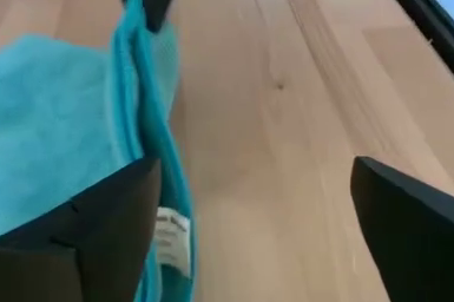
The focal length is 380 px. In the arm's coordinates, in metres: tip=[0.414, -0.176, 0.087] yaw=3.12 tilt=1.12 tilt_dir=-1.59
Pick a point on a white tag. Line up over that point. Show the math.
White tag: at (175, 240)
Where the gripper would land: (242, 292)
Offset right in the image ≈ -0.028 m
Offset up in the image ≈ 0.004 m
Image right, in the arm's axes = (cos(yaw), sin(yaw)) = (cos(3.12), sin(3.12)) = (-1.000, 0.022)
Image up, in the arm's axes = (-sin(yaw), cos(yaw)) = (-0.022, -1.000)
Move = offset right * image right + offset up * image up = -0.028 * (-1.000, 0.022) + 0.004 * (-0.022, -1.000) = (0.028, -0.005) m
Target = tip + move = (0.414, -0.176) + (0.028, -0.005) = (0.442, -0.181) m
Length of the move = sqrt(0.028^2 + (-0.005)^2) = 0.028 m
Lined up already (within 0.02 m)? 0.028 >= 0.02, so no
